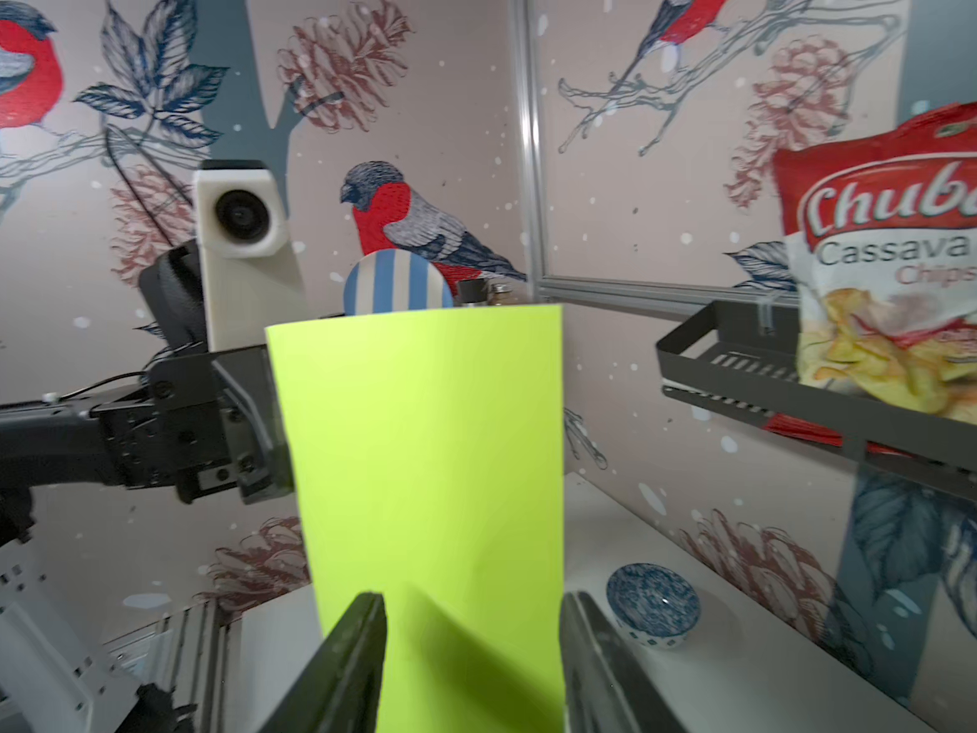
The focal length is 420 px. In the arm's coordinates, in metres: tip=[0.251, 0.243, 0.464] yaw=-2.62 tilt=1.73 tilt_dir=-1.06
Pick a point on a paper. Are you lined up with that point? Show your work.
Paper: pixel (423, 397)
Where the gripper would land if it went straight down: (472, 614)
Error right in the image ~ -0.008 m
Error up in the image ~ 0.010 m
Image right, in the arm's axes = (cos(yaw), sin(yaw)) = (cos(-2.62), sin(-2.62)) = (-0.867, -0.498)
Image up, in the arm's axes = (-sin(yaw), cos(yaw)) = (0.498, -0.867)
Move = error right * image right + error up * image up = -0.008 * (-0.867, -0.498) + 0.010 * (0.498, -0.867) = (0.012, -0.005) m
New position = tip + move = (0.251, 0.243) + (0.012, -0.005) = (0.263, 0.238) m
Length of the move = sqrt(0.012**2 + (-0.005)**2) = 0.013 m
Lined up (within 0.02 m)? 0.013 < 0.02, so yes
